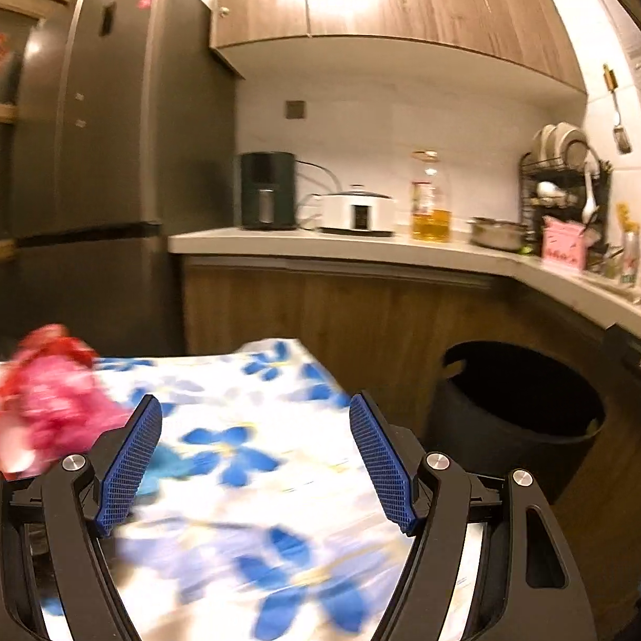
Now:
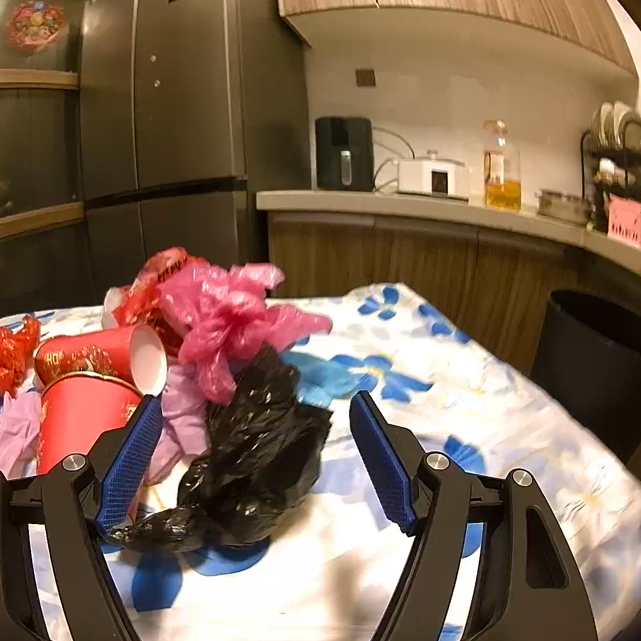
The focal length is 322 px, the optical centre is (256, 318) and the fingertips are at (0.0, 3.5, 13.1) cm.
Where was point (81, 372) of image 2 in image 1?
out of view
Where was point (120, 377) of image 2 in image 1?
out of view
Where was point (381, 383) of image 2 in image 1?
[223, 464]
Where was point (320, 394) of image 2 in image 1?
[153, 477]
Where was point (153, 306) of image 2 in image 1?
[20, 391]
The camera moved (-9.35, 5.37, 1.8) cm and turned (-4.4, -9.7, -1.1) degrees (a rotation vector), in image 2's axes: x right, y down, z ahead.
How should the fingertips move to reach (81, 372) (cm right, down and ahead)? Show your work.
In image 1: out of view, so can't triangulate
Depth ≈ 18.0 cm
Right of the camera ≈ -11.0 cm
Down from the camera ≈ 3.4 cm
Offset = (right, down, depth) - fingertips = (-11.0, 3.4, 18.0) - (0.0, 3.5, 13.1) = (-11.0, -0.1, 4.9) cm
If I closed now, would that point be between the fingertips? no
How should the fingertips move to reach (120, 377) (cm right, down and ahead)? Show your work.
In image 1: out of view, so can't triangulate
Depth ≈ 19.3 cm
Right of the camera ≈ -8.8 cm
Down from the camera ≈ 3.8 cm
Offset = (right, down, depth) - fingertips = (-8.8, 3.8, 19.3) - (0.0, 3.5, 13.1) = (-8.8, 0.3, 6.2) cm
If I closed now, would that point be between the fingertips? no
